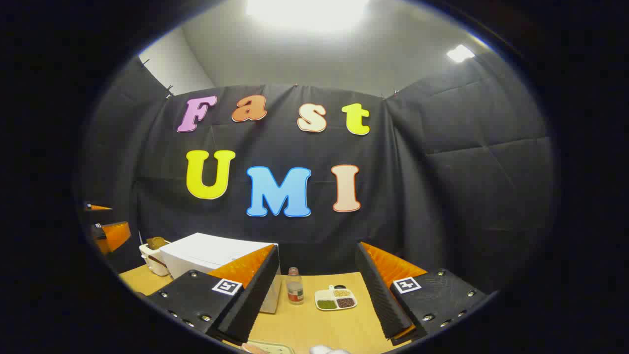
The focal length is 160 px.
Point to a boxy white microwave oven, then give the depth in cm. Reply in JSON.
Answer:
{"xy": [206, 253], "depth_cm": 39.3}

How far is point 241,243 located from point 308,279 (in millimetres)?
378

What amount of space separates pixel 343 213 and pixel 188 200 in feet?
3.040

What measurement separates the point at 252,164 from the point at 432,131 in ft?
3.379

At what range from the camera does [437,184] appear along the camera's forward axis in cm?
64.5

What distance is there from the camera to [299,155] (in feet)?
2.933

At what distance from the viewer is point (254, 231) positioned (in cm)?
77.7

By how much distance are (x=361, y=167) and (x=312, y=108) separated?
1.780 feet

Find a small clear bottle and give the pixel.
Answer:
(294,286)

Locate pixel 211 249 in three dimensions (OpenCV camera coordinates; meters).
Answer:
(-0.383, 0.299, 0.439)

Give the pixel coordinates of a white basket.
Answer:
(153, 259)

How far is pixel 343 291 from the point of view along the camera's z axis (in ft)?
1.626

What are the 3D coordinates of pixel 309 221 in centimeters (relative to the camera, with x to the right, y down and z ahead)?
(-3.0, 27.4, 83.4)

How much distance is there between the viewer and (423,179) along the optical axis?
2.433 feet

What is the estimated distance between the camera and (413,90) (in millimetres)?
748

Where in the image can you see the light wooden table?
[315, 325]

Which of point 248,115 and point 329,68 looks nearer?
point 248,115

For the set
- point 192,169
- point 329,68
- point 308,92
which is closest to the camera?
point 192,169

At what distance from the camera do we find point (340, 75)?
174.5 cm

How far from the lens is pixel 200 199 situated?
2.423ft

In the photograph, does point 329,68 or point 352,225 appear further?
point 329,68

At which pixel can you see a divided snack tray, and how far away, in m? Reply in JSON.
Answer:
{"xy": [335, 298], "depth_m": 0.445}
